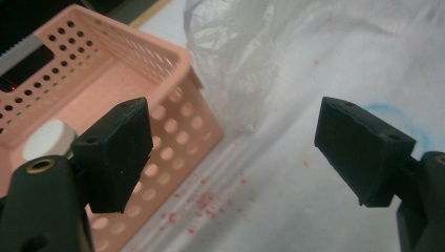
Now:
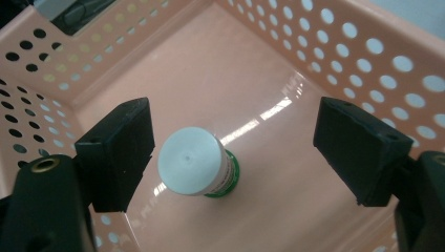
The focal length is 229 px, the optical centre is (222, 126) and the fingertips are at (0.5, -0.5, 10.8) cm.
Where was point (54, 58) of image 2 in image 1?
out of view
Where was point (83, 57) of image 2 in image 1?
[17, 107]
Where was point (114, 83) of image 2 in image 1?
[44, 125]
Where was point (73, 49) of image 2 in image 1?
[10, 102]
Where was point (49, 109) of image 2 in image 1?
out of view
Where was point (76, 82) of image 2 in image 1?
[11, 127]
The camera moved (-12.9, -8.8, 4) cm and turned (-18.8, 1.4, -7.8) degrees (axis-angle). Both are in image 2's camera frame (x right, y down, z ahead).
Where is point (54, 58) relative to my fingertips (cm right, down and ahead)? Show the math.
In image 1: out of view, so can't triangulate
Depth ≈ 20.8 cm
Right of the camera ≈ -15.5 cm
Down from the camera ≈ -6.3 cm
Offset = (right, down, depth) - fingertips = (-15.5, -6.3, 20.8) - (0.5, -0.5, 10.8) = (-16.0, -5.8, 10.0) cm
Is that point where the fingertips would close? no
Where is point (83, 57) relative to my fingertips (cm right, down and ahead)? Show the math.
In image 1: (17, 107)
Lens distortion: small
Corrected for the turn = (17, 107) rotated by (18.8, -1.4, 7.8) degrees = (-7, -9)
Parallax in x = -7 - 83 = -90 px
Pixels from centre = -7 - 222 = -229 px
Depth = (focal length · move right - pixels from centre · move ahead) / parallax = (229 · (-12.9) - (-229) · 4) / (-90) = (-2954.1 - (-916)) / (-90) = -2038.1 / (-90) = 22.6 cm
Right of the camera ≈ -13.9 cm
Down from the camera ≈ -6.9 cm
Offset = (right, down, depth) - fingertips = (-13.9, -6.9, 22.6) - (0.5, -0.5, 10.8) = (-14.4, -6.4, 11.8) cm
Is that point where the fingertips would close? no
